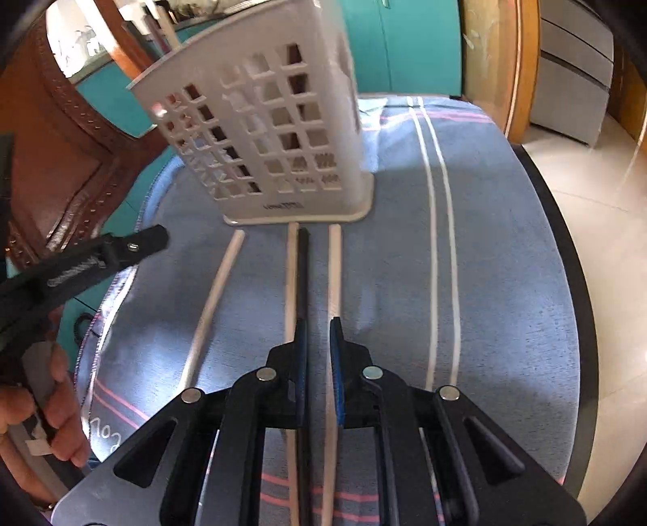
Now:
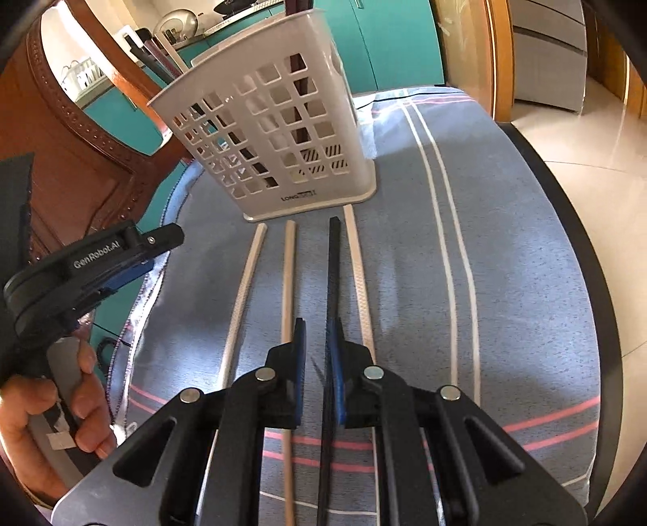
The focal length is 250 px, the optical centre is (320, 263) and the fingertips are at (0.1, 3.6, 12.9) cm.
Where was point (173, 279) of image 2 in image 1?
[145, 274]
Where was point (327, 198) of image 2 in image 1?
[314, 212]
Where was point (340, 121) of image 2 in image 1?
[337, 129]
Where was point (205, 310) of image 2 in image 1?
[173, 310]
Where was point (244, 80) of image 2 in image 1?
[231, 70]
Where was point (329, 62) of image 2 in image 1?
[333, 57]
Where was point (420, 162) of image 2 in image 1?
[425, 185]
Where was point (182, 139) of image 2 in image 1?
[162, 130]
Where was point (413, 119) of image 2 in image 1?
[424, 134]
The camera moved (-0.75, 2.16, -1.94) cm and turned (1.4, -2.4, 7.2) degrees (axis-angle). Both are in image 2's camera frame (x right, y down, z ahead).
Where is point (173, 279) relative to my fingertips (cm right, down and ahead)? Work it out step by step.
In image 1: (145, 274)
Lens distortion: too large to triangulate
Depth by eye: about 23.0 cm
Right of the camera: about -15.5 cm
Down from the camera: about 1.7 cm
Offset = (right, down, depth) - fingertips = (-15.5, 1.7, 23.0) - (0.1, 3.6, 12.9) = (-15.6, -1.9, 10.1) cm
Would the fingertips close on that exact spot? no
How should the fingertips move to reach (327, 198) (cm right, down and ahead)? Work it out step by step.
In image 1: (314, 212)
Lens distortion: small
With the camera's turn undone = (314, 212) rotated by (-1.4, 2.4, -7.2) degrees = (319, 219)
Parallax in y = 219 - 198 = 21 px
Pixels from centre = 219 - 263 = -44 px
Depth = (focal length * move down - pixels from centre * move ahead) / parallax = (250 * 2.16 - (-44) * (-1.94)) / 21 = (540 - 85.36) / 21 = 454.64 / 21 = 21.6 cm
Right of the camera: about 0.6 cm
Down from the camera: about -5.8 cm
Offset = (right, down, depth) - fingertips = (0.6, -5.8, 21.6) - (0.1, 3.6, 12.9) = (0.5, -9.4, 8.7) cm
Would the fingertips close on that exact spot? no
